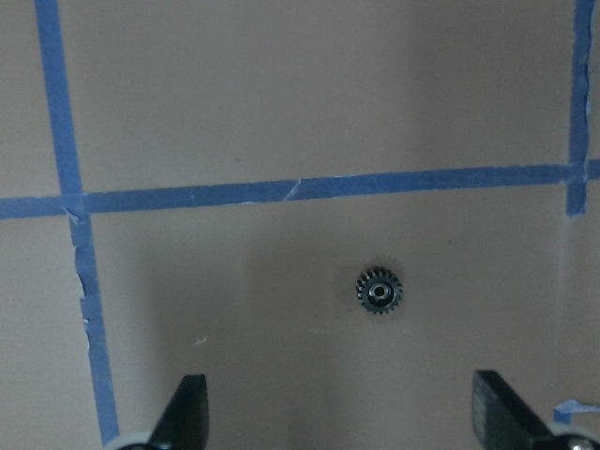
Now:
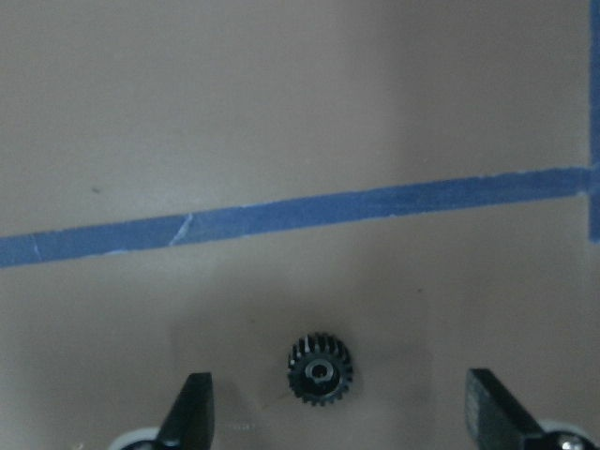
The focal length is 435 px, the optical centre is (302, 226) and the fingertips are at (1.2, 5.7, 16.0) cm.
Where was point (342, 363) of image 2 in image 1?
[396, 286]
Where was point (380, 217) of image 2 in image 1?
[426, 190]
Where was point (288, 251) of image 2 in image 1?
[362, 209]
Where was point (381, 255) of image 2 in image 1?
[425, 216]
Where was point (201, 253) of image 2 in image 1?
[303, 207]
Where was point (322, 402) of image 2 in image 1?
[381, 311]
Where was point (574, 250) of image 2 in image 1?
[555, 222]
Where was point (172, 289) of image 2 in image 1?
[281, 230]
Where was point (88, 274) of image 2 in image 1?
[226, 216]
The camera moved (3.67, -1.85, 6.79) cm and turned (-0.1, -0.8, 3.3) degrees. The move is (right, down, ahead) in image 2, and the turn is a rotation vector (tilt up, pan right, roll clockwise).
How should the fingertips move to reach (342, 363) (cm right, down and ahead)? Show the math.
Same point in image 1: (396, 286)
Lens distortion: small
Corrected for the turn = (396, 286) rotated by (0.1, 0.8, -3.3) degrees = (406, 280)
Parallax in y = 280 - 363 = -83 px
Pixels from centre = 280 - 226 = 54 px
Depth = (focal length * move down - pixels from centre * move ahead) / parallax = (435 * (-1.85) - 54 * 6.79) / (-83) = (-804.75 - 366.66) / (-83) = -1171.41 / (-83) = 14.1 cm
Right of the camera = (x - centre x) * depth / focal length = (342 - 302) * 14.1 / 435 = 1.3 cm
Down from the camera = (y - centre y) * depth / focal length = (363 - 226) * 14.1 / 435 = 4.4 cm
From the fingertips = (right, down, depth) - fingertips = (1.3, 4.4, 14.1) - (1.2, 5.7, 16.0) = (0.1, -1.3, -1.9) cm
Between the fingers? maybe
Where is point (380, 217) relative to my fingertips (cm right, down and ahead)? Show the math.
Same point in image 1: (426, 190)
Lens distortion: small
Corrected for the turn = (426, 190) rotated by (0.1, 0.8, -3.3) degrees = (430, 182)
Parallax in x = 430 - 380 = 50 px
Pixels from centre = 430 - 302 = 128 px
Depth = (focal length * move right - pixels from centre * move ahead) / parallax = (435 * 3.67 - 128 * 6.79) / 50 = (1596.45 - 869.12) / 50 = 727.33 / 50 = 14.5 cm
Right of the camera = (x - centre x) * depth / focal length = (380 - 302) * 14.5 / 435 = 2.6 cm
Down from the camera = (y - centre y) * depth / focal length = (217 - 226) * 14.5 / 435 = -0.3 cm
From the fingertips = (right, down, depth) - fingertips = (2.6, -0.3, 14.5) - (1.2, 5.7, 16.0) = (1.4, -6.0, -1.5) cm
Between the fingers? no
